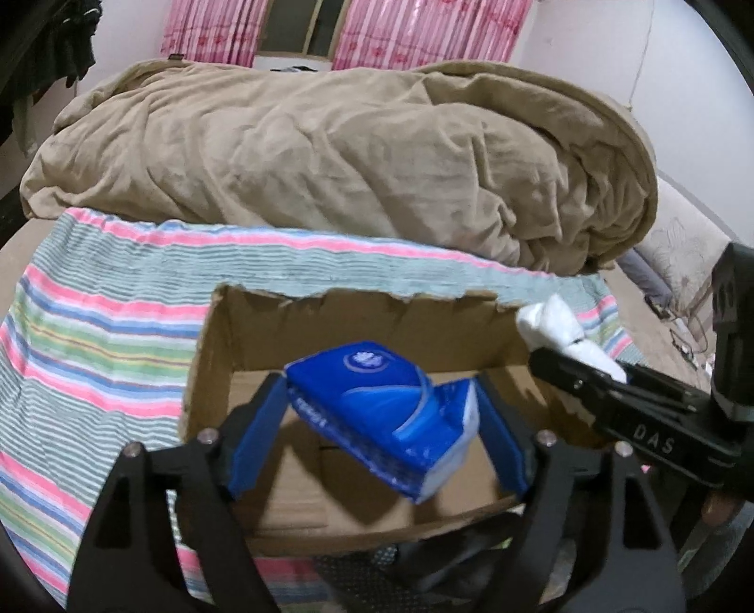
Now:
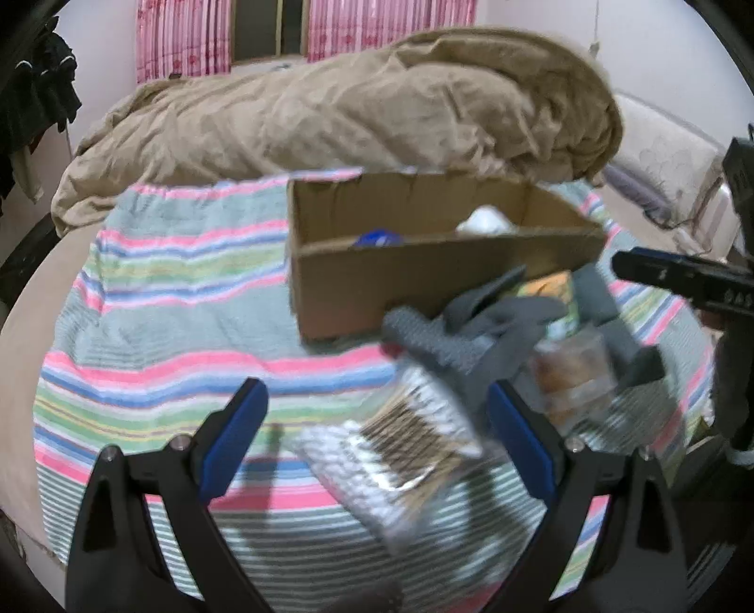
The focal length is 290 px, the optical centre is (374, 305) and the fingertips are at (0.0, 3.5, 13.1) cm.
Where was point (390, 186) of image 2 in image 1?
[370, 313]
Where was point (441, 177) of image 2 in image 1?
[448, 304]
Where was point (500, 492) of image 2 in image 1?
out of view
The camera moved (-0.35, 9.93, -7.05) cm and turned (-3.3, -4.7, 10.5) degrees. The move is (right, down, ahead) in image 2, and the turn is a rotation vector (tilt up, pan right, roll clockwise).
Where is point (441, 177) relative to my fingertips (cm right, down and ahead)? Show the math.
Match in image 1: (448, 304)
Lens distortion: too large to triangulate
Depth by eye ≈ 24.7 cm
Right of the camera ≈ 6.3 cm
Down from the camera ≈ -12.0 cm
From the fingertips = (right, down, depth) - fingertips = (6.3, -12.0, 24.7) - (0.0, 3.5, 13.1) = (6.3, -15.5, 11.6) cm
Between the fingers? no
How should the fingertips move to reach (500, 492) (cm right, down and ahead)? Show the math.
Match in image 1: out of view, so can't triangulate
Depth by eye ≈ 11.7 cm
Right of the camera ≈ 6.6 cm
Down from the camera ≈ 9.8 cm
From the fingertips = (right, down, depth) - fingertips = (6.6, 9.8, 11.7) - (0.0, 3.5, 13.1) = (6.6, 6.3, -1.4) cm
Between the fingers? no
